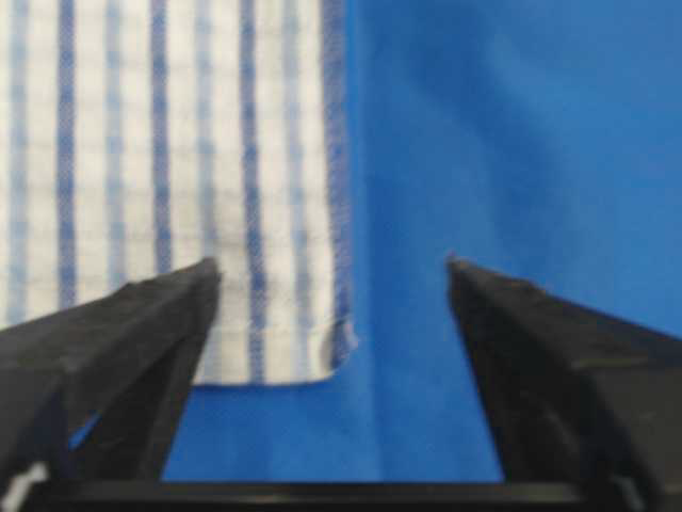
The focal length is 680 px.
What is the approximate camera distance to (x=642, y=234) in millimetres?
233

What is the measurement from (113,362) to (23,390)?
1.5cm

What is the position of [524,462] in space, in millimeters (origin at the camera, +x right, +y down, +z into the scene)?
(36, 39, 124)

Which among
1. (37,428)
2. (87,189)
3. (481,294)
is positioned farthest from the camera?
(87,189)

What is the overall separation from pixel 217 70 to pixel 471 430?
0.448 feet

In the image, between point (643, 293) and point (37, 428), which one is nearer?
point (37, 428)

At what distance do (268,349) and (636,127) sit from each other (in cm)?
14.9

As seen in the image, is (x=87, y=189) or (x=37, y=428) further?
(x=87, y=189)

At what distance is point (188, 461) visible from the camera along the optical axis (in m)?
0.194

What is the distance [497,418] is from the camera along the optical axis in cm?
13.3

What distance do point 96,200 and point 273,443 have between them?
88 mm

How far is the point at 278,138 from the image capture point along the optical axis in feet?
0.681

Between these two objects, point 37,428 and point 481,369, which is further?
point 481,369

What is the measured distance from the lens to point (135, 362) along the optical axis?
112 mm

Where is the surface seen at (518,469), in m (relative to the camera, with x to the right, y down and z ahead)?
(0.035, 0.040, 0.124)

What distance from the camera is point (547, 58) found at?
0.753 feet

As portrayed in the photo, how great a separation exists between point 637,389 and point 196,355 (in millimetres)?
91

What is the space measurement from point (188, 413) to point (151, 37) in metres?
0.112

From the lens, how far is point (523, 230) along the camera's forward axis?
0.225m

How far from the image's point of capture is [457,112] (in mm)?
223

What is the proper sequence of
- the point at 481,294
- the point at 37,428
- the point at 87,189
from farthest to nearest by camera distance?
1. the point at 87,189
2. the point at 481,294
3. the point at 37,428

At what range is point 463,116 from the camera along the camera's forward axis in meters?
0.223

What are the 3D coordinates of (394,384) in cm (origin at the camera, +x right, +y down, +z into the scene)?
(2.0, 4.1, 21.0)
